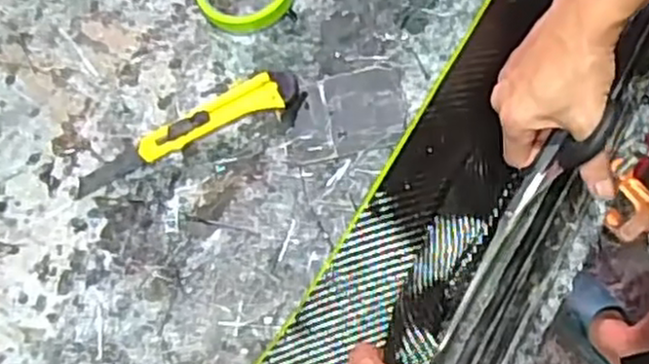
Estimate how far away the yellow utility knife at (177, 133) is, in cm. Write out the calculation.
Opposite edges: (82, 178), (305, 97)
Physical size across the line of sight ≈ 20.9 cm
Size in the image = √((305 − 82)² + (178 − 97)²) = 237 px
Focal length ≈ 730 px
Distance = focal length × physical size ÷ size in the image = 730 × 20.9 ÷ 237 = 64.4 cm
